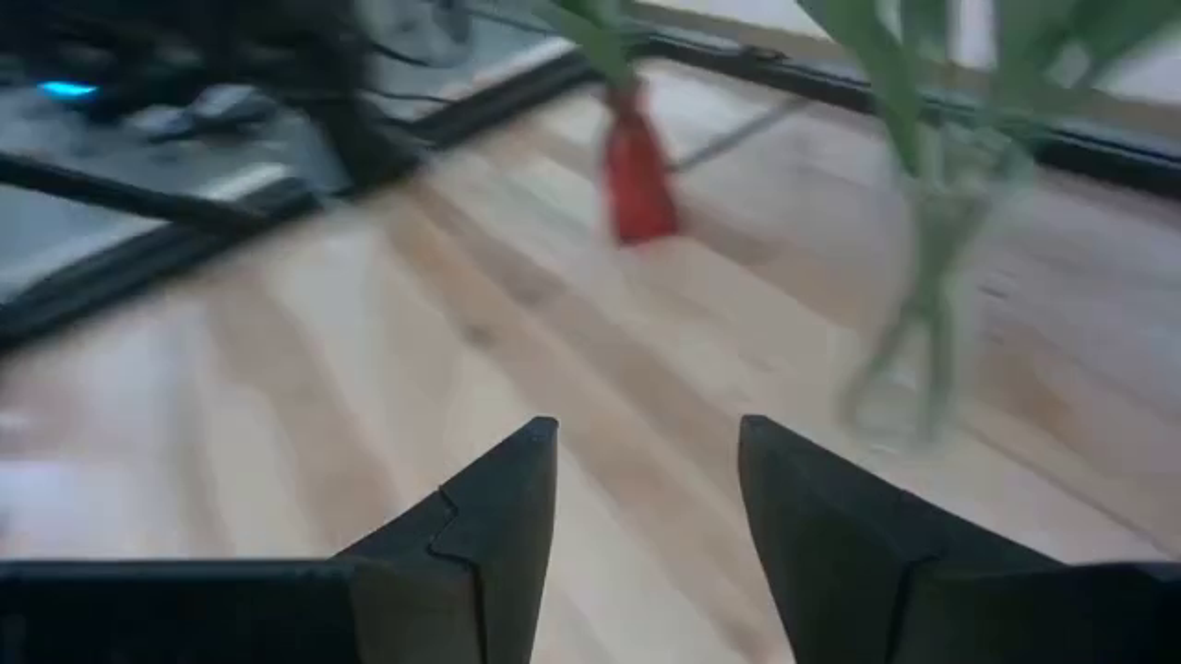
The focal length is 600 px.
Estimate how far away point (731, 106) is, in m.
0.588
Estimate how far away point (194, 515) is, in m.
0.344
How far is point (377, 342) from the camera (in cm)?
42.8
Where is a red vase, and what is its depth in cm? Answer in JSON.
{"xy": [641, 205], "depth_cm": 43.6}
